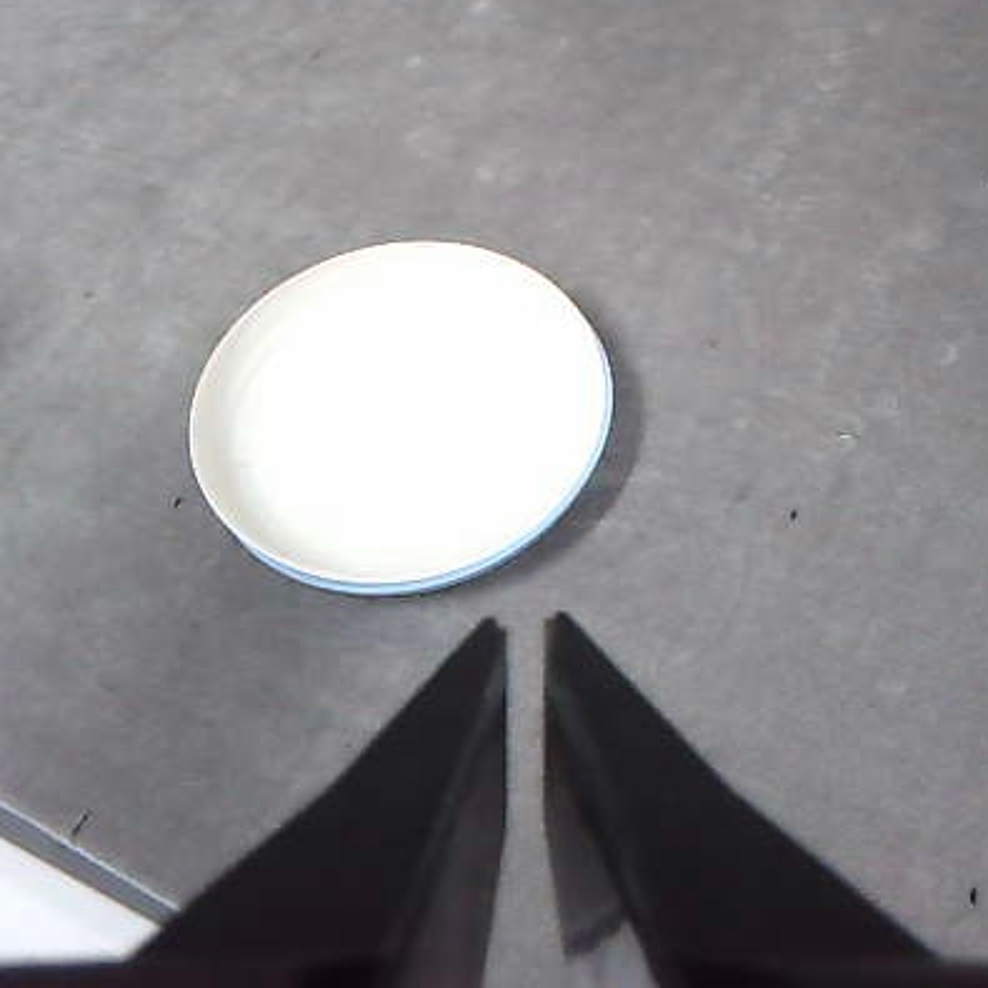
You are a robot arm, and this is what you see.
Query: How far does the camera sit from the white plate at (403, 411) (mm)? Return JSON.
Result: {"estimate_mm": 560}
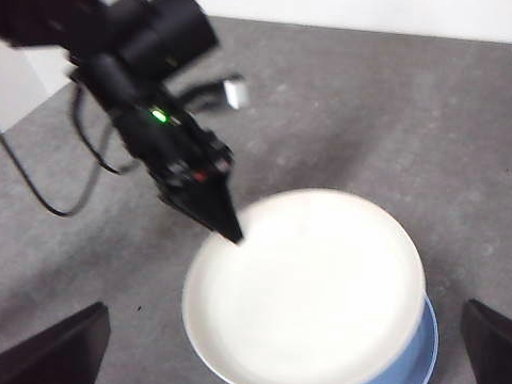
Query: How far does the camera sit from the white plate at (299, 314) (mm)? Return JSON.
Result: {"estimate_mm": 393}
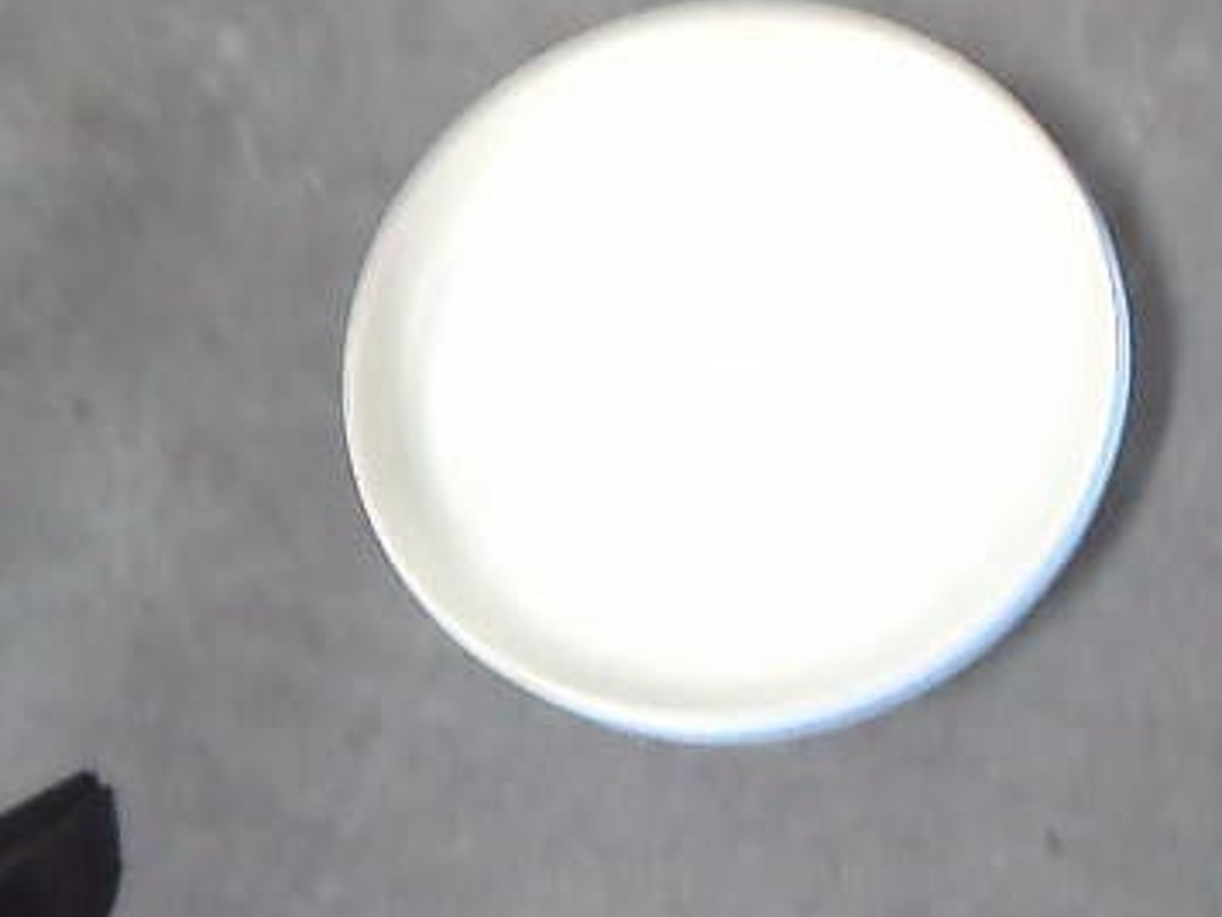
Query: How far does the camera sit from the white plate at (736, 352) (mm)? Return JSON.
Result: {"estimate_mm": 428}
